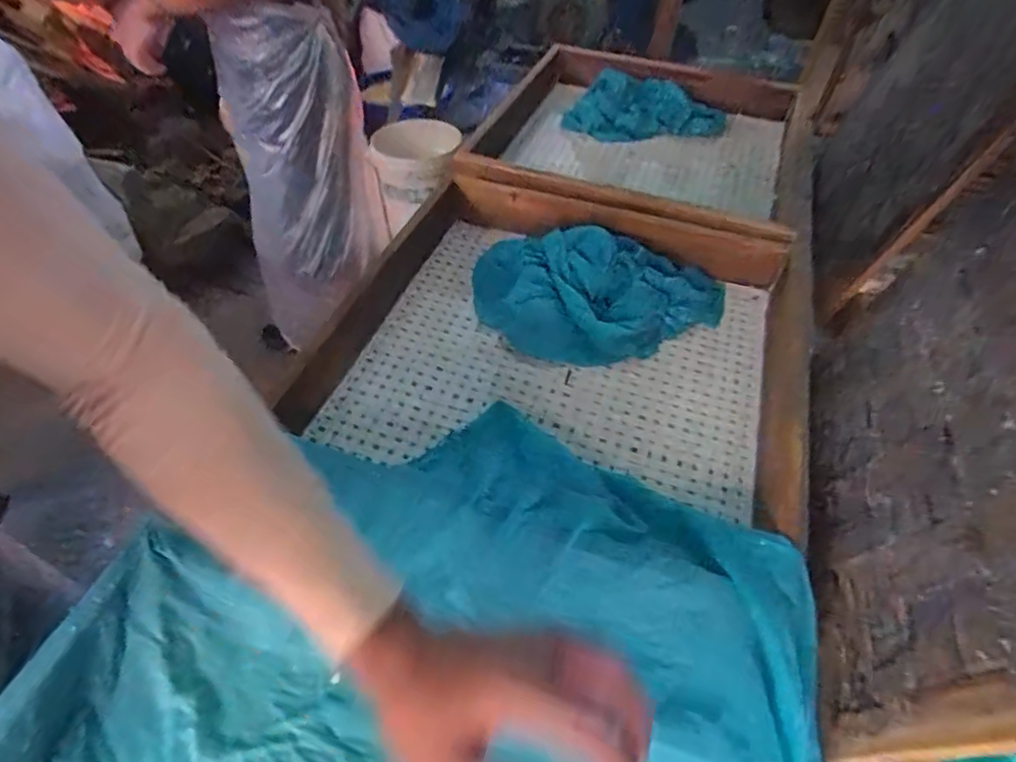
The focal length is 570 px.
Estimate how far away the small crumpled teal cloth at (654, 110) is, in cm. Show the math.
Endpoints: (575, 101), (724, 130)
True size ≈ 29.4 cm
Size in the image = √((724 - 575)² + (130 - 101)²) = 152 px
Depth = focal length · true size / size in the image = 570 · 29.4 / 152 = 110.2 cm
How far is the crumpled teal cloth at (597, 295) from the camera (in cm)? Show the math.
Endpoints: (472, 295), (724, 295)
True size ≈ 32.9 cm
Size in the image = 724 - 472 = 252 px
Depth = focal length · true size / size in the image = 570 · 32.9 / 252 = 74.4 cm
